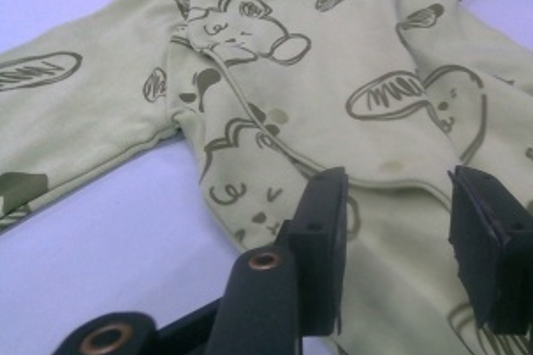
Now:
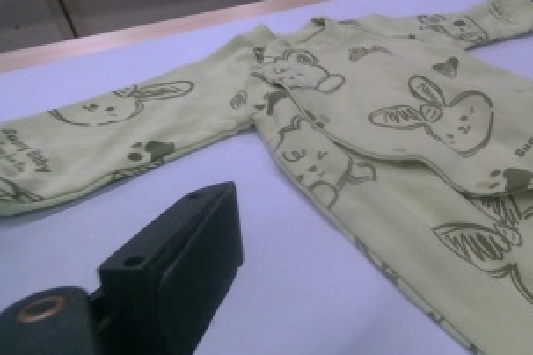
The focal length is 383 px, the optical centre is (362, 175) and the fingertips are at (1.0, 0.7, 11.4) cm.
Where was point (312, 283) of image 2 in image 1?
out of view
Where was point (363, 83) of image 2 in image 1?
[336, 49]
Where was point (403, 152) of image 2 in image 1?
[397, 171]
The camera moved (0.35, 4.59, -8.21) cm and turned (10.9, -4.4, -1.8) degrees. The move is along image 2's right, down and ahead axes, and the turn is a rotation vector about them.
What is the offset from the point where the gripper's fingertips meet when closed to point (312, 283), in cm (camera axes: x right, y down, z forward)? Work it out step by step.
Same point in image 1: out of view, so can't triangulate
Depth ≈ 17.6 cm
Right of the camera = (x − centre x) × depth ÷ focal length = (312 − 362) × 17.6 ÷ 383 = -2.3 cm
Down from the camera = (y − centre y) × depth ÷ focal length = (283 − 175) × 17.6 ÷ 383 = 5.0 cm
Offset = (right, down, depth) − fingertips = (-2.3, 5.0, 17.6) − (1.0, 0.7, 11.4) = (-3.3, 4.3, 6.2) cm
Is that point where the fingertips would close? no
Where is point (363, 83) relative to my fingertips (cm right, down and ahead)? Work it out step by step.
Same point in image 1: (336, 49)
Lens distortion: small
Corrected for the turn = (336, 49) rotated by (-10.9, 4.4, 1.8) degrees = (369, 126)
Shift in y = 126 − 83 = 43 px
Pixels from centre = 126 − 175 = -49 px
Depth = (focal length × move down − pixels from centre × move ahead) ÷ shift = (383 × 4.59 − (-49) × (-8.21)) ÷ 43 = (1757.97 − 402.29) ÷ 43 = 1355.68 ÷ 43 = 31.5 cm
Right of the camera = (x − centre x) × depth ÷ focal length = (363 − 362) × 31.5 ÷ 383 = 0.1 cm
Down from the camera = (y − centre y) × depth ÷ focal length = (83 − 175) × 31.5 ÷ 383 = -7.6 cm
Offset = (right, down, depth) − fingertips = (0.1, -7.6, 31.5) − (1.0, 0.7, 11.4) = (-0.9, -8.3, 20.1) cm
Is that point where the fingertips would close? no
